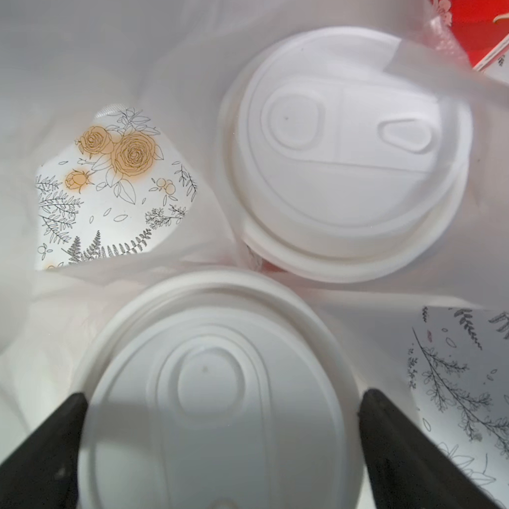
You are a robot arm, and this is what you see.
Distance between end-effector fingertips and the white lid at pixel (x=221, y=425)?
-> 8 mm
